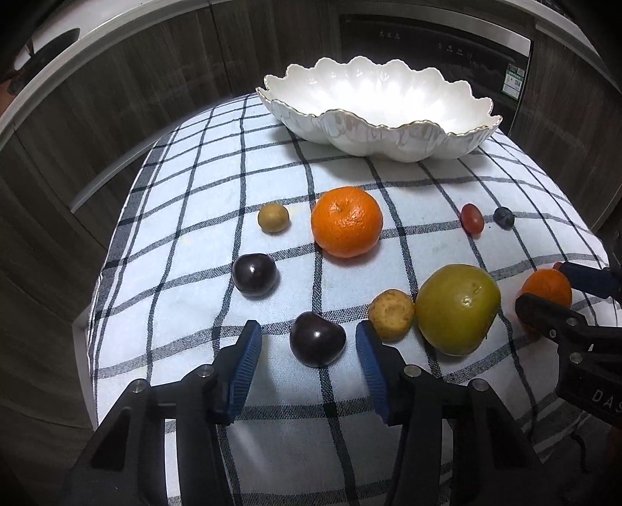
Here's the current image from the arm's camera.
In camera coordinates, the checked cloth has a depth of 9.9 cm.
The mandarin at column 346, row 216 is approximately 4.5 cm in width.
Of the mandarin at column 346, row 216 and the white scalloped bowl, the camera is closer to the mandarin.
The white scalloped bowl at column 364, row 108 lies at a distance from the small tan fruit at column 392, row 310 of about 30.5 cm.
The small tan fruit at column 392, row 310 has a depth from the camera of 11.5 cm.
